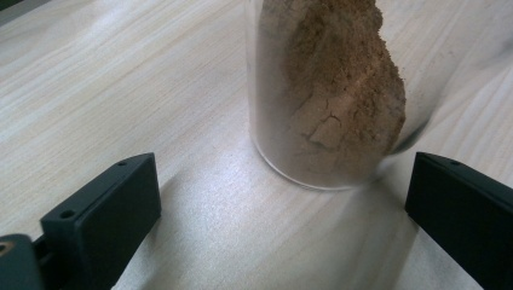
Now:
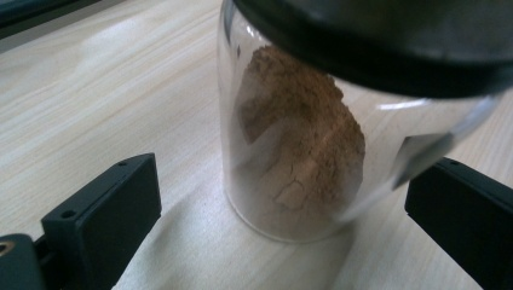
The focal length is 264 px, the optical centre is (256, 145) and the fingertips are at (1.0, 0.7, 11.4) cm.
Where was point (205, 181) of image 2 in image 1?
[230, 132]
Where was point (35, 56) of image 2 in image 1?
[51, 17]
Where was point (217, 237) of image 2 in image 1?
[245, 187]
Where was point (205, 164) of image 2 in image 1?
[229, 116]
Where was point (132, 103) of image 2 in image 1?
[150, 58]
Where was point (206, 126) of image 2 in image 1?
[228, 77]
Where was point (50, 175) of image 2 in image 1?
[74, 132]
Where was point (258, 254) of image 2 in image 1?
[290, 203]
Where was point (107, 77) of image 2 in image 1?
[123, 35]
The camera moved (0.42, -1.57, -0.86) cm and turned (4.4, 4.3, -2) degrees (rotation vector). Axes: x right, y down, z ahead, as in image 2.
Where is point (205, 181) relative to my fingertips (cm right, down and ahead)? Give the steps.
In image 1: (230, 132)
Lens distortion: small
Without the rotation = (230, 132) rotated by (-4.4, -4.3, 2) degrees = (210, 151)
Disparity in y = 151 - 181 = -30 px
Pixels from centre = 151 - 145 = 6 px
Depth = (focal length * move down - pixels from centre * move ahead) / disparity = (264 * (-1.57) - 6 * (-0.86)) / (-30) = (-414.48 - (-5.16)) / (-30) = -409.32 / (-30) = 13.6 cm
Right of the camera = (x - centre x) * depth / focal length = (205 - 256) * 13.6 / 264 = -2.6 cm
Down from the camera = (y - centre y) * depth / focal length = (181 - 145) * 13.6 / 264 = 1.9 cm
From the fingertips = (right, down, depth) - fingertips = (-2.6, 1.9, 13.6) - (1.0, 0.7, 11.4) = (-3.6, 1.2, 2.2) cm
Between the fingers? no
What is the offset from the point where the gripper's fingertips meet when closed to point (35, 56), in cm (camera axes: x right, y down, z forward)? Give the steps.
In image 1: (51, 17)
Lens distortion: small
Without the rotation = (51, 17) rotated by (-4.4, -4.3, 2) degrees = (30, 27)
Disparity in y = 27 - 56 = -29 px
Pixels from centre = 27 - 145 = -118 px
Depth = (focal length * move down - pixels from centre * move ahead) / disparity = (264 * (-1.57) - (-118) * (-0.86)) / (-29) = (-414.48 - 101.48) / (-29) = -515.96 / (-29) = 17.8 cm
Right of the camera ≈ -15.1 cm
Down from the camera ≈ -6.1 cm
From the fingertips = (right, down, depth) - fingertips = (-15.1, -6.1, 17.8) - (1.0, 0.7, 11.4) = (-16.1, -6.8, 6.4) cm
Between the fingers? no
